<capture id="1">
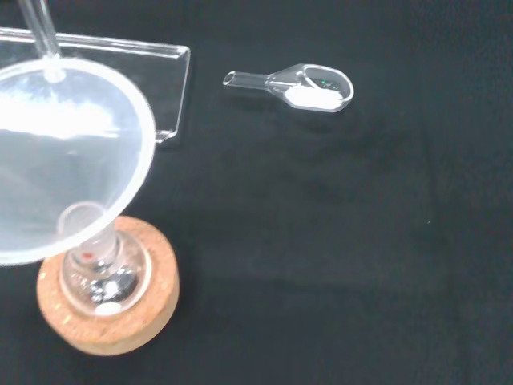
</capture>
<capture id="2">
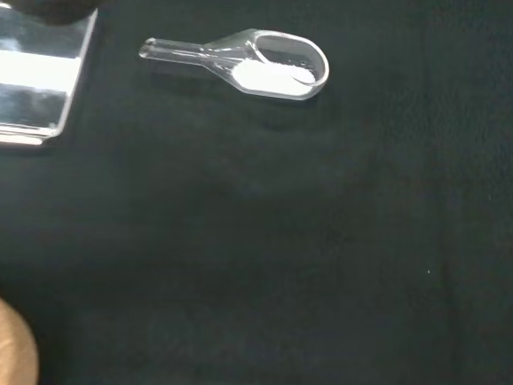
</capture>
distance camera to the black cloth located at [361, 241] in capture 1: 35.2 centimetres
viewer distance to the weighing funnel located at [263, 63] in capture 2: 31.7 centimetres
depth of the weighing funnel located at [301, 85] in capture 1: 41.5 centimetres
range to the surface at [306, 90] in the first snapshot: 41.4 centimetres
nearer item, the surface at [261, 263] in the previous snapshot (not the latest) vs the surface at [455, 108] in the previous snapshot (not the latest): the surface at [261, 263] in the previous snapshot (not the latest)
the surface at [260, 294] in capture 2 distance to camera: 26.2 centimetres
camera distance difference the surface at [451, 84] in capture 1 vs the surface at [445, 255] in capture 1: 8.4 centimetres
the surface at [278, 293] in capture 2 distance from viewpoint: 26.2 centimetres
